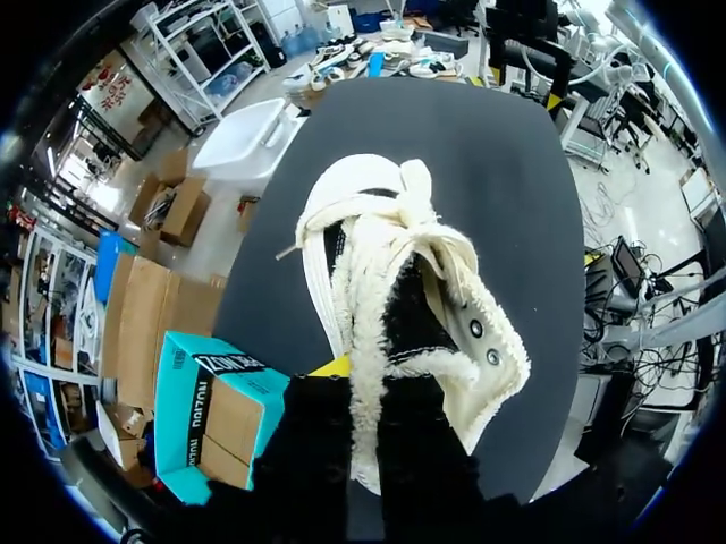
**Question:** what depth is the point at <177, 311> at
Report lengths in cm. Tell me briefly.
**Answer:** About 56.6 cm.

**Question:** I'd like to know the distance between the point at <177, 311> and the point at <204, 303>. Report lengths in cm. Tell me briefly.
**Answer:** Just about 11.5 cm.

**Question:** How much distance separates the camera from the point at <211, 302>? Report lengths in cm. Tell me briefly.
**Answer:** Somewhere near 70.3 cm.

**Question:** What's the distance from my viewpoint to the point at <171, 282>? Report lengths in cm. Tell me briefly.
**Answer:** 54.7 cm from the camera.

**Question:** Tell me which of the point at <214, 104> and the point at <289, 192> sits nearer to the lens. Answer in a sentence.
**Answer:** The point at <289, 192> is in front.

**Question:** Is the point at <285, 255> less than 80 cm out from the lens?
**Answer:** yep

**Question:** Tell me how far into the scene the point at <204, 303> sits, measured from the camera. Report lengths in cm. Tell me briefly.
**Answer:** Around 67.4 cm.

